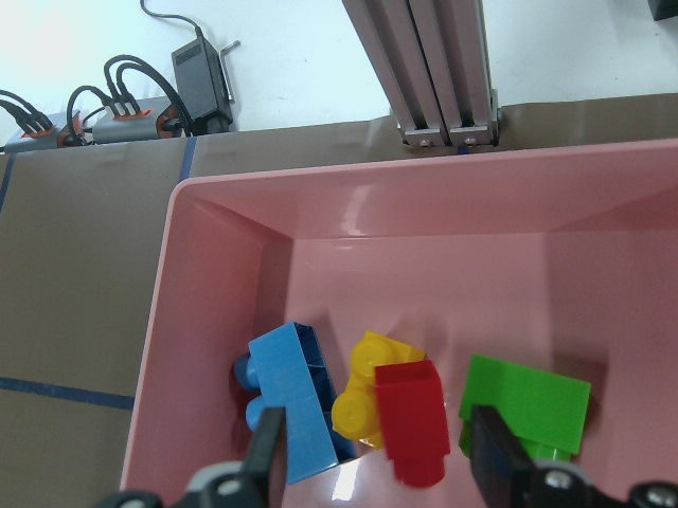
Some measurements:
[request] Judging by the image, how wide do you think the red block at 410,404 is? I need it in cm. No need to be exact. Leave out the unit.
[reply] 3
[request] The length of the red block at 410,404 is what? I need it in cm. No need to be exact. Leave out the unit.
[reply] 6
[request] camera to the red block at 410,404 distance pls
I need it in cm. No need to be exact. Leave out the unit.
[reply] 23
